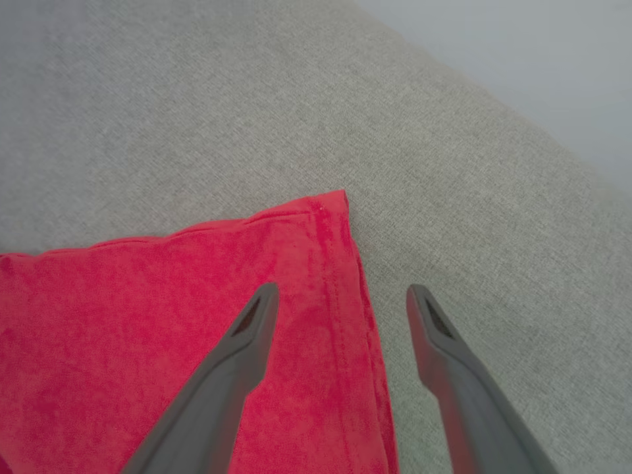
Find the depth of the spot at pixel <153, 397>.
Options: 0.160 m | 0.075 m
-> 0.160 m
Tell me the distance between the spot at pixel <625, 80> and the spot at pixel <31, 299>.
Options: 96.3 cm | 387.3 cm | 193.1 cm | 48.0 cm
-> 48.0 cm
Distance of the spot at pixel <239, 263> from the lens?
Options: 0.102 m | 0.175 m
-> 0.175 m
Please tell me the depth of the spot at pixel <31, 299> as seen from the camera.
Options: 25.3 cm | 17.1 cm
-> 17.1 cm
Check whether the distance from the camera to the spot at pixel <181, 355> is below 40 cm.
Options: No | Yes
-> Yes
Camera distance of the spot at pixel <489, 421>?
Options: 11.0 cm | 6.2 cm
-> 6.2 cm
